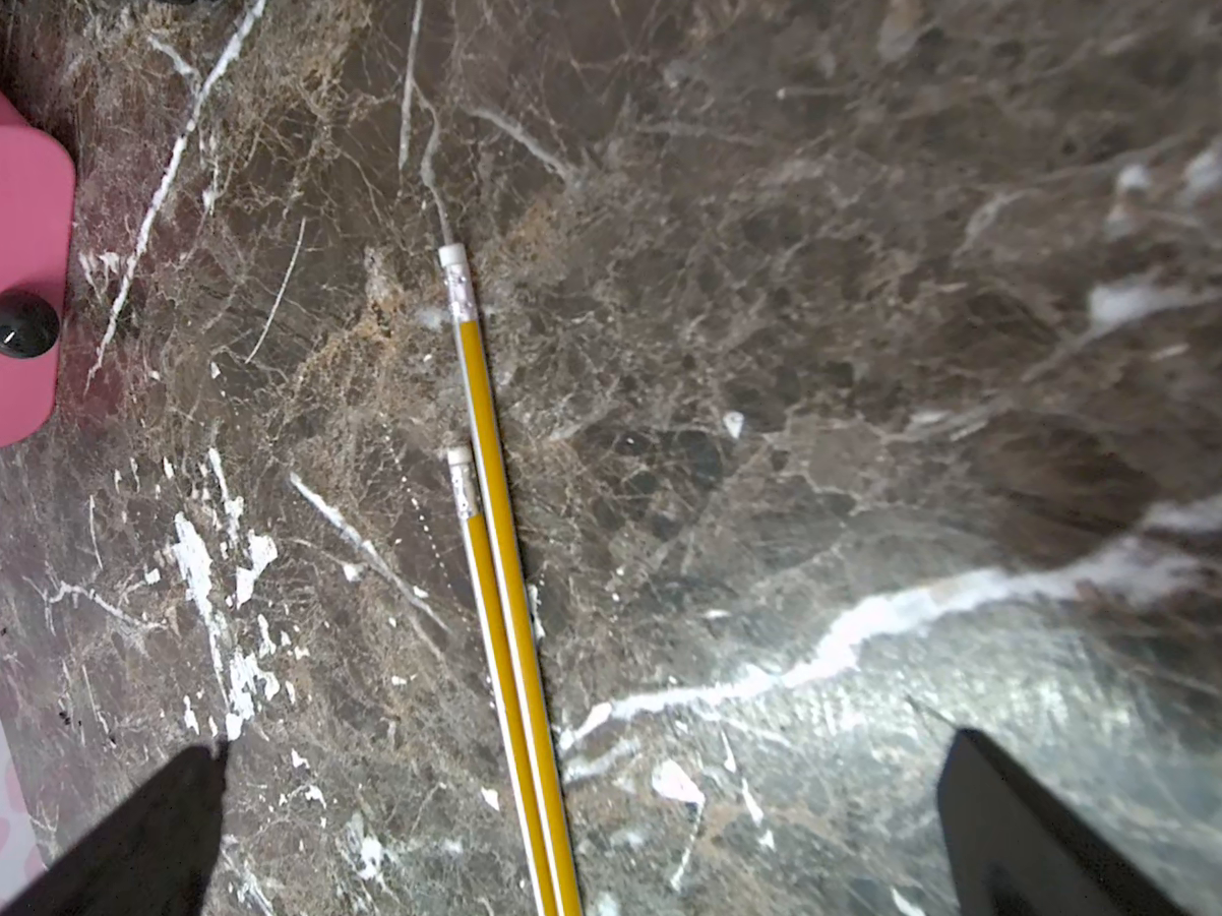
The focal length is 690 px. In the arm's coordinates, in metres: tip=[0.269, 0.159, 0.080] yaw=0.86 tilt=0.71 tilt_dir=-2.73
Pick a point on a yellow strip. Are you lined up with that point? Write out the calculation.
Yellow strip: pixel (543, 760)
Going straight down, the gripper lands at: (770, 599)
Error right in the picture ≈ -0.061 m
Error up in the picture ≈ -0.063 m
Picture right, in the arm's axes = (cos(yaw), sin(yaw)) = (cos(0.86), sin(0.86)) = (0.652, 0.758)
Picture up, in the arm's axes = (-sin(yaw), cos(yaw)) = (-0.758, 0.652)
Move = error right * picture right + error up * picture up = -0.061 * (0.652, 0.758) + (-0.063) * (-0.758, 0.652) = (0.008, -0.087) m
Goal = tip + move = (0.269, 0.159) + (0.008, -0.087) = (0.277, 0.072) m
Length of the move = sqrt(0.008^2 + (-0.087)^2) = 0.087 m
Lined up (within 0.02 m)? 0.087 >= 0.02, so no
